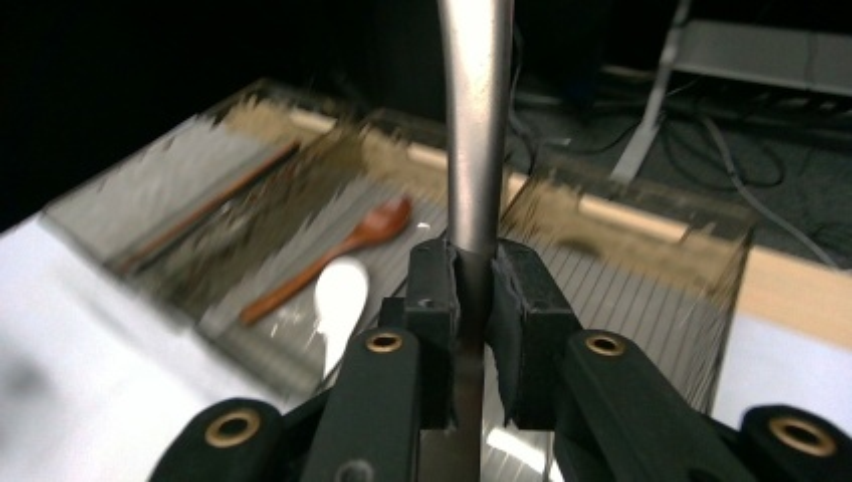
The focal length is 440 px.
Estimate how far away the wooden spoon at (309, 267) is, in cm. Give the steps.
Actual size: about 17.0 cm
Endpoints: (246, 307), (410, 206)
Apparent size = sqrt((410 - 246)^2 + (307 - 206)^2) = 193 px
Distance = focal length * actual size / apparent size = 440 * 17.0 / 193 = 38.8 cm
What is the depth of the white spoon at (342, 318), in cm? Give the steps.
Actual size: about 3.2 cm
Endpoints: (318, 318), (358, 318)
Apparent size = 358 - 318 = 40 px
Distance = focal length * actual size / apparent size = 440 * 3.2 / 40 = 35.2 cm
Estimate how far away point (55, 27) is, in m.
0.78
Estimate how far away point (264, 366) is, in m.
0.34
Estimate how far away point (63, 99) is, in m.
0.80
